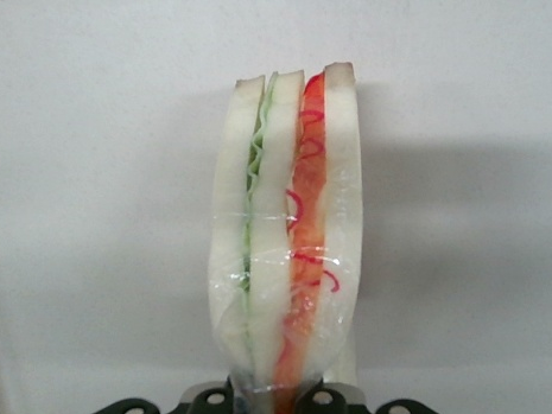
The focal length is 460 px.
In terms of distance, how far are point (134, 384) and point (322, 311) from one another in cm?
17.6

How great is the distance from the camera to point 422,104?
0.211m

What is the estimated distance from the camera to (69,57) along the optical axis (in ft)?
0.720

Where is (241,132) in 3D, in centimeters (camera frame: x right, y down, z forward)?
(-1.2, -2.7, 17.1)

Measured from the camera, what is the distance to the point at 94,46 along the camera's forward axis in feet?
0.713

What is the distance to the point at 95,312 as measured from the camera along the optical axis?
255 mm

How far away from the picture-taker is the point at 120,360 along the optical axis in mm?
262

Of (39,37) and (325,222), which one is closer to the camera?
(325,222)

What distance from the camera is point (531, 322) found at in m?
0.236

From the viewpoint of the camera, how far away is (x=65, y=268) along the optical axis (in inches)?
9.80

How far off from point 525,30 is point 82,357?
0.921ft

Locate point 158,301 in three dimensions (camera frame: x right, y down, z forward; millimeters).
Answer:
(-62, 51, 250)

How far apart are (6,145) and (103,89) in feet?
0.185

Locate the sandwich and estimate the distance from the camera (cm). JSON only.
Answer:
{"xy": [286, 246], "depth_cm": 14.3}

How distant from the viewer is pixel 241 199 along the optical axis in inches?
6.08

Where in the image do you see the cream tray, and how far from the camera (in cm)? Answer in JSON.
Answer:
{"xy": [528, 139], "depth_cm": 21.1}

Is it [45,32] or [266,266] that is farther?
[45,32]

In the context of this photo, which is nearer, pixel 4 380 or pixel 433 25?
pixel 433 25

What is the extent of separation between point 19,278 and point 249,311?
0.172 meters
